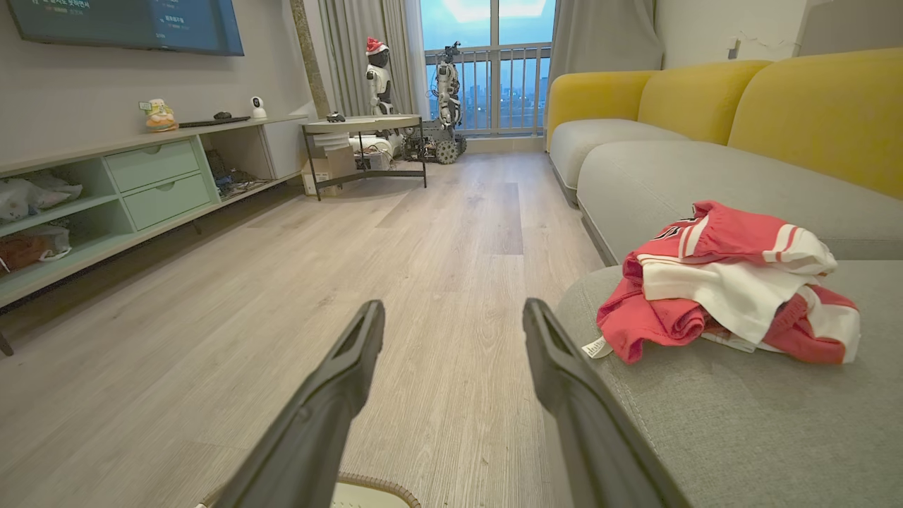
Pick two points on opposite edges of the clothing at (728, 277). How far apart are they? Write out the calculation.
True size ≈ 14.4 cm
Edge pixels: (728, 207), (728, 342)
Size in the image = 342 - 207 = 135 px
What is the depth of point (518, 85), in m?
3.731
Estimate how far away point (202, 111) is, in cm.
210.7
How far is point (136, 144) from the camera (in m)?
1.314
